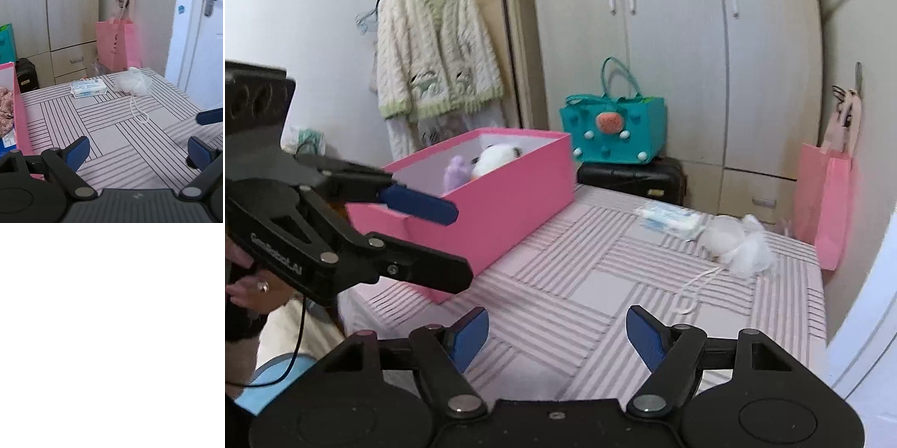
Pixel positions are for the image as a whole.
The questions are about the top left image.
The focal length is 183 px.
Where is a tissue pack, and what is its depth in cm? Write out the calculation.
Pixel: (88, 89)
Edge pixels: (70, 91), (106, 85)
Span in pixels = sqrt((106 - 70)^2 + (91 - 85)^2) = 36 px
Physical span: about 8.6 cm
Depth = focal length * physical span / span in pixels = 183 * 8.6 / 36 = 43.7 cm
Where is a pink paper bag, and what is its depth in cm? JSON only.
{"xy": [119, 45], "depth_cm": 86.4}
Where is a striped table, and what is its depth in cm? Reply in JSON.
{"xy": [125, 138], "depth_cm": 32.5}
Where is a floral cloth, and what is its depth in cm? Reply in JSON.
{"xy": [0, 107], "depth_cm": 28.8}
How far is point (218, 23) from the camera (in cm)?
77.1
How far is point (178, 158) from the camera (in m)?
0.295
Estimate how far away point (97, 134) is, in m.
0.325
